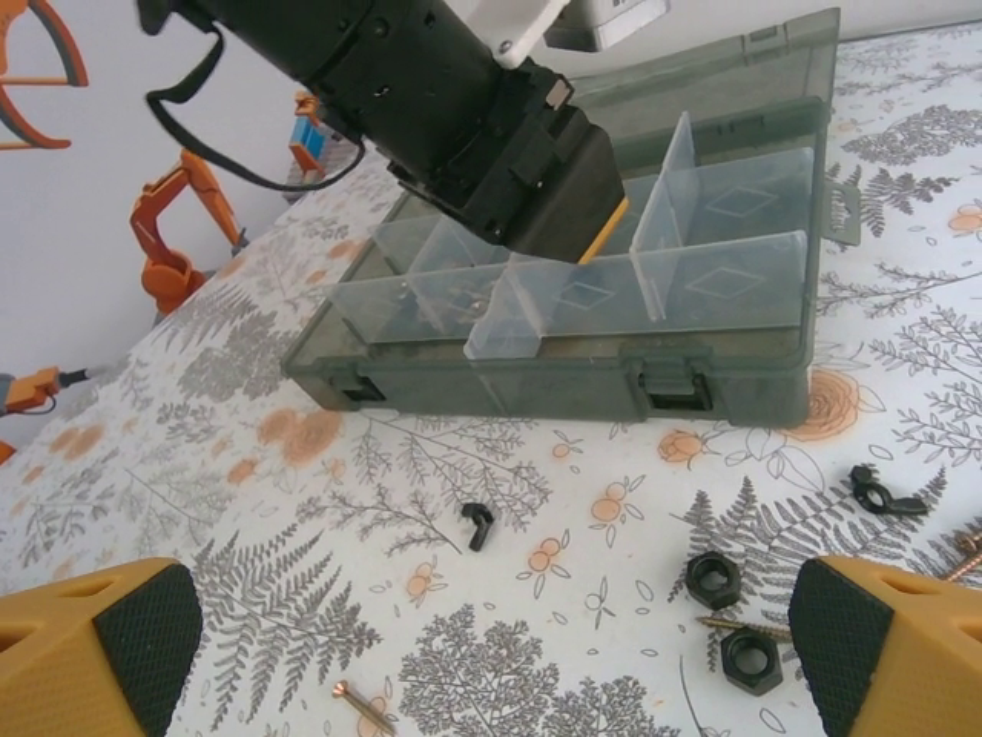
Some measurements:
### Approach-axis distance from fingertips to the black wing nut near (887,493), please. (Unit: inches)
~4.1 inches

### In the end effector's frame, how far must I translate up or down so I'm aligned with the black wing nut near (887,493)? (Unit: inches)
down by 2.5 inches

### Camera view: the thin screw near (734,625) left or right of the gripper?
right

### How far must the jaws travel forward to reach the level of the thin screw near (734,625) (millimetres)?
~81 millimetres

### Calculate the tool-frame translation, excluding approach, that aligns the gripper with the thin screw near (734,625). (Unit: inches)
right by 3.3 inches, then down by 4.1 inches

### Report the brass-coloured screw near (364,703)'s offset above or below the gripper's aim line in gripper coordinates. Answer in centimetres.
down by 16.6 centimetres

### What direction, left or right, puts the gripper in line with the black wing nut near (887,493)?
right

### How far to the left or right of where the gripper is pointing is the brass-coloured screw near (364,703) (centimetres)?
left by 5.4 centimetres

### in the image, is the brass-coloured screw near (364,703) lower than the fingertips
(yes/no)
yes

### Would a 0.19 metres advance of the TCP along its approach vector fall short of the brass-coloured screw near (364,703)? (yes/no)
no

